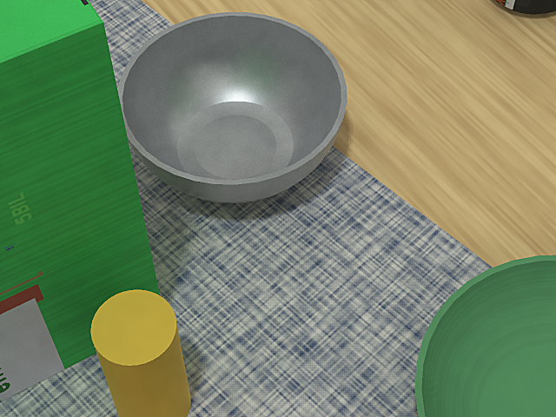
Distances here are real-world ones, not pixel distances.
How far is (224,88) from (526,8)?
0.645ft

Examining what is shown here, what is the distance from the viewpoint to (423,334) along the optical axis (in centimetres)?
46.7

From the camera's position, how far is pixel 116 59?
1.885 ft

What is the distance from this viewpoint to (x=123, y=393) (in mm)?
399

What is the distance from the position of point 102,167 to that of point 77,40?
6.6 centimetres

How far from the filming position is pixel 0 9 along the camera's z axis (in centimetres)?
31.0

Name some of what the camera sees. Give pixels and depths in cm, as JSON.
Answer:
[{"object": "bowl", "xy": [232, 105], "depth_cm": 54.7}]

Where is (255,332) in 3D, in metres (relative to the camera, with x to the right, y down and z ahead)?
(-0.011, 0.061, 0.468)

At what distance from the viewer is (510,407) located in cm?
44.1

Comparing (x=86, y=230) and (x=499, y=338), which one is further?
(x=499, y=338)

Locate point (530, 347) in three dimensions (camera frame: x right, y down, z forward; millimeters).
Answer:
(122, 67, 458)

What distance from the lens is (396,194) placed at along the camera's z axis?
51.9 cm

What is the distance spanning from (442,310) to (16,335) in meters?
0.191

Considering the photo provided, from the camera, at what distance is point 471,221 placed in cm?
50.8

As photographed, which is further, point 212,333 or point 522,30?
point 522,30

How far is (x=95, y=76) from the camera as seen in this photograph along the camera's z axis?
1.063ft

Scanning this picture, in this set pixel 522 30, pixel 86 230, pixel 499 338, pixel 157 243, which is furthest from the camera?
pixel 522 30

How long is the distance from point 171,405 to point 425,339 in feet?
0.384
